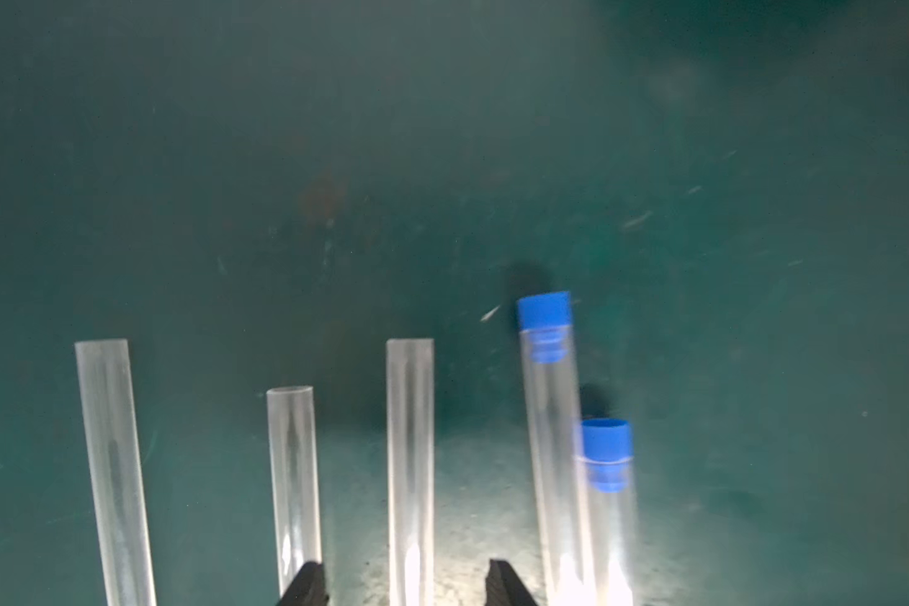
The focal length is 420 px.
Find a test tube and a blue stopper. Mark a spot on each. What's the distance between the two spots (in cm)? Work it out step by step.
Test tube: at (102, 357), depth ~ 15.1 cm
Blue stopper: at (607, 432), depth ~ 13.3 cm
Difference across the image ~ 17.5 cm
Depth difference = 15.1 - 13.3 = 1.8 cm
Total distance = sqrt(difference across the image**2 + depth difference**2) = sqrt(17.5**2 + 1.8**2) = 17.6 cm
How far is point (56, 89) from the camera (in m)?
0.148
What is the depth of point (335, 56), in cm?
14.0
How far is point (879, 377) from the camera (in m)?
0.133
